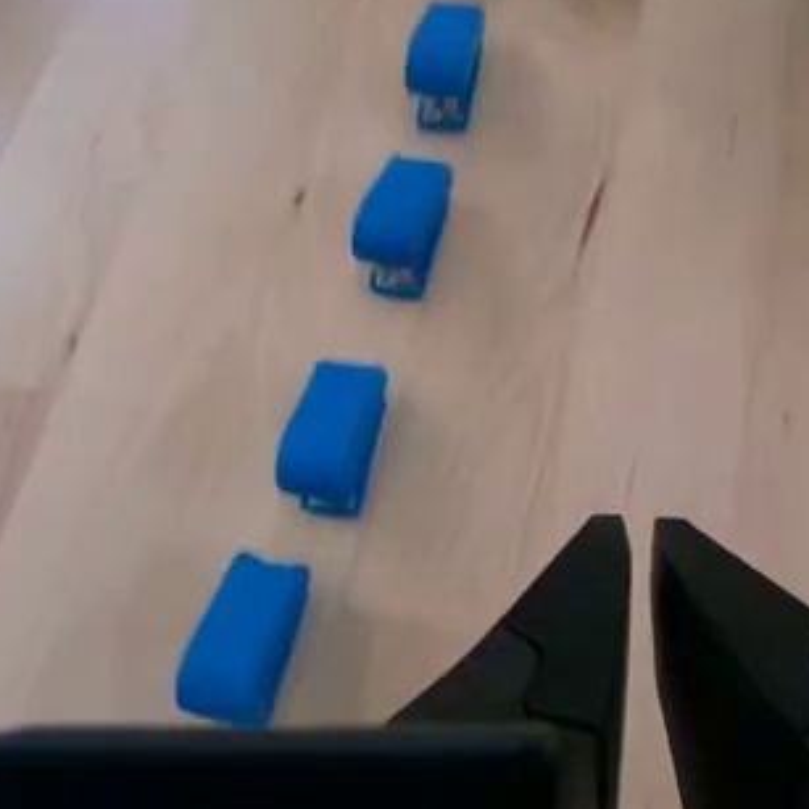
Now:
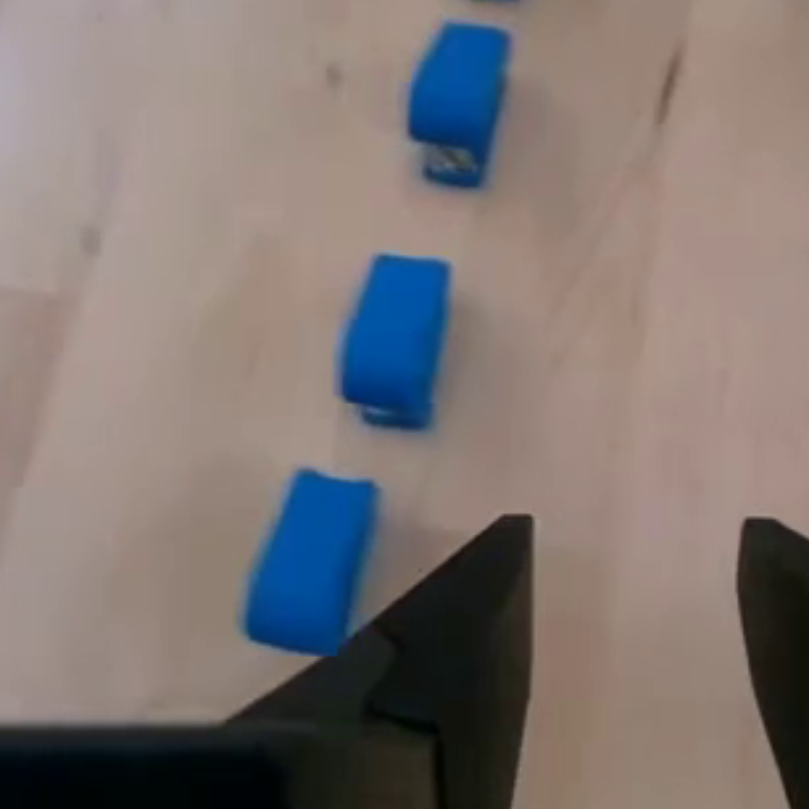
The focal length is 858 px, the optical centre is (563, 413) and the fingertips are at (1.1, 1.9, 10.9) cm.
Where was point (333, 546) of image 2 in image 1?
[263, 626]
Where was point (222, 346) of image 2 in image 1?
[179, 439]
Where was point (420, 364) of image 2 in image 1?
[354, 459]
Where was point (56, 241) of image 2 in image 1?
[42, 342]
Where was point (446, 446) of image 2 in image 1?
[375, 535]
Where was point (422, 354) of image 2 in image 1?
[357, 450]
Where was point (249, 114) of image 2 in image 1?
[220, 232]
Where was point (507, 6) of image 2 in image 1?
[454, 139]
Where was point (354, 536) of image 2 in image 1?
[283, 617]
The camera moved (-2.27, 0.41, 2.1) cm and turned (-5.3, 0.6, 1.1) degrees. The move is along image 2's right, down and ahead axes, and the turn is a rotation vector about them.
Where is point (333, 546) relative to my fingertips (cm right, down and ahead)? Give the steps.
Match in image 1: (263, 626)
Lens distortion: small
Corrected for the turn = (263, 626) rotated by (5.3, -0.6, -1.1) degrees = (262, 550)
Disparity in x = 262 - 333 = -71 px
Pixels from centre = 262 - 563 = -301 px
Depth = (focal length · move right - pixels from centre · move ahead) / disparity = (858 · (-2.27) - (-301) · 2.1) / (-71) = (-1947.66 - (-632.1)) / (-71) = -1315.56 / (-71) = 18.5 cm
Right of the camera = (x - centre x) · depth / focal length = (333 - 563) · 18.5 / 858 = -5.0 cm
Down from the camera = (y - centre y) · depth / focal length = (546 - 413) · 18.5 / 858 = 2.9 cm
Offset = (right, down, depth) - fingertips = (-5.0, 2.9, 18.5) - (1.1, 1.9, 10.9) = (-6.1, 1.0, 7.6) cm
Between the fingers? no
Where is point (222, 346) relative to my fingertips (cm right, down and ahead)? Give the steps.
Match in image 1: (179, 439)
Lens distortion: small
Corrected for the turn = (179, 439) rotated by (5.3, -0.6, -1.1) degrees = (168, 367)
Disparity in x = 168 - 222 = -54 px
Pixels from centre = 168 - 563 = -395 px
Depth = (focal length · move right - pixels from centre · move ahead) / disparity = (858 · (-2.27) - (-395) · 2.1) / (-54) = (-1947.66 - (-829.5)) / (-54) = -1118.16 / (-54) = 20.7 cm
Right of the camera = (x - centre x) · depth / focal length = (222 - 563) · 20.7 / 858 = -8.2 cm
Down from the camera = (y - centre y) · depth / focal length = (346 - 413) · 20.7 / 858 = -1.6 cm
Offset = (right, down, depth) - fingertips = (-8.2, -1.6, 20.7) - (1.1, 1.9, 10.9) = (-9.3, -3.5, 9.8) cm
Between the fingers? no
